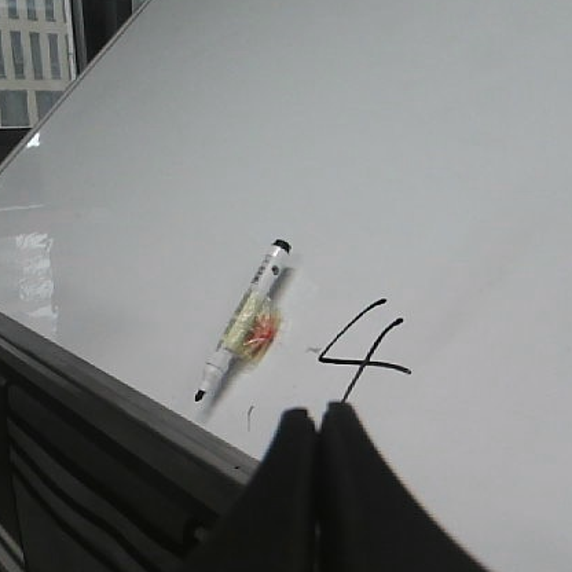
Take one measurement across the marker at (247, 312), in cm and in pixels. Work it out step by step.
Physical size ~ 12.8 cm
Edges: (201, 399), (286, 242)
Apparent size = sqrt((286 - 201)**2 + (399 - 242)**2) = 179 px
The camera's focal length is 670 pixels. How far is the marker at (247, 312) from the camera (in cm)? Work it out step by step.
Depth = focal length * physical size / apparent size = 670 * 12.8 / 179 = 47.9 cm
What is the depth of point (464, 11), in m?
0.57
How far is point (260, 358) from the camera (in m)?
0.47
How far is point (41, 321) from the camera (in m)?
0.65
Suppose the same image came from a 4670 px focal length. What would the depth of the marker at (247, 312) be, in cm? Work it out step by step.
Depth = focal length * physical size / apparent size = 4670 * 12.8 / 179 = 333.9 cm
